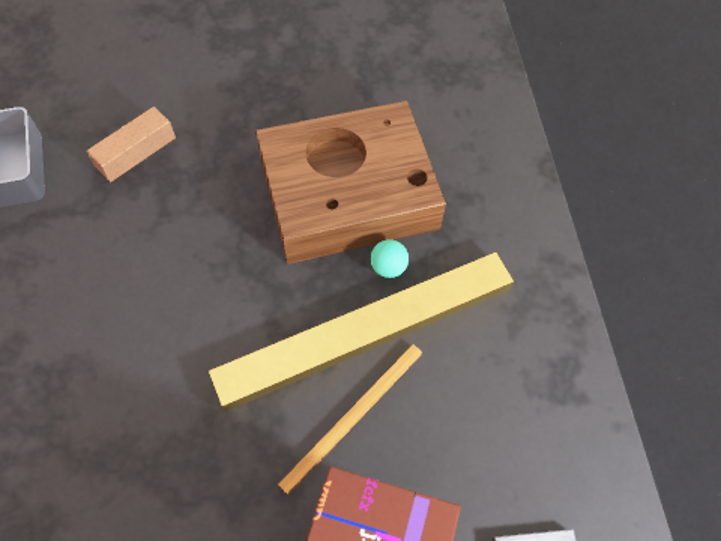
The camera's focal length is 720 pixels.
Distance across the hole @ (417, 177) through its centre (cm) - 1.5 centimetres
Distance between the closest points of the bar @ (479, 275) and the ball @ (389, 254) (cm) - 1.3 centimetres
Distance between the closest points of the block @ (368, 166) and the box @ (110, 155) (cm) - 7.1 centimetres
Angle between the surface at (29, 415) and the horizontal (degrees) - 0 degrees
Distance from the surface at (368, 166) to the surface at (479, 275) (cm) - 11.4 centimetres
